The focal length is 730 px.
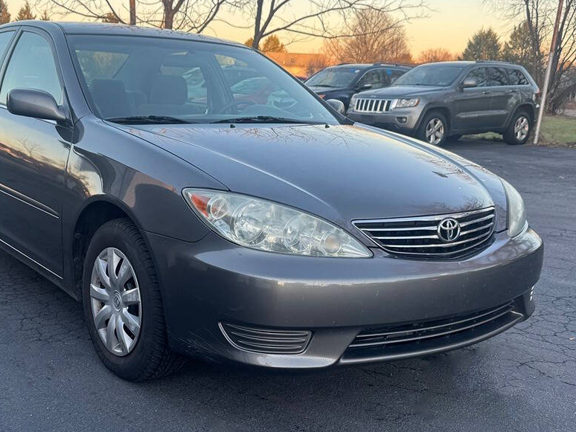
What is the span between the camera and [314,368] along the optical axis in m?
2.69

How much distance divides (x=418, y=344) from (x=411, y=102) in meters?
11.2

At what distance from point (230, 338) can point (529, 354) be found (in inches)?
69.1

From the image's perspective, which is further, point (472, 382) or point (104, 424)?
point (472, 382)

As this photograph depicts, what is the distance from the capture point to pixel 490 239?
10.4 ft

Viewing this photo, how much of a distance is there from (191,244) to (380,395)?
1097 millimetres

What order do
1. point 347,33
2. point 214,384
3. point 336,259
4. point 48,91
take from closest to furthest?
point 336,259
point 214,384
point 48,91
point 347,33

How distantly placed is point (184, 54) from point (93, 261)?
1.54 meters

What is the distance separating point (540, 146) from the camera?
16.3 metres

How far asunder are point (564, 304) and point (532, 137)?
42.3 ft

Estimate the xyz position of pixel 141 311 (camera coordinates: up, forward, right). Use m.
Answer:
(-0.39, 2.97, -0.60)

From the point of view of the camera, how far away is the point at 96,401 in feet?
9.72

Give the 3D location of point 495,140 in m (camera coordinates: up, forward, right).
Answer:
(1.76, 17.36, 4.77)

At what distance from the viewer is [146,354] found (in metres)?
2.97

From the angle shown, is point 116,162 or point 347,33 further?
point 347,33

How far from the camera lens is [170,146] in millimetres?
3103

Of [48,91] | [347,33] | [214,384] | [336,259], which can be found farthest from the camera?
[347,33]

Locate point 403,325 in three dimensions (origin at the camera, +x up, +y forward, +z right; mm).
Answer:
(-407, 2790, 429)

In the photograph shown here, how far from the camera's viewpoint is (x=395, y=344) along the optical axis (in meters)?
2.83

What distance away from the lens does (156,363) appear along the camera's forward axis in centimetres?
298

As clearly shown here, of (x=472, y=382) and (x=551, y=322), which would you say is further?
(x=551, y=322)

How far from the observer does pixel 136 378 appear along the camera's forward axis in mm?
3077

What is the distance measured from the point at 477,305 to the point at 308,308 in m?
0.75
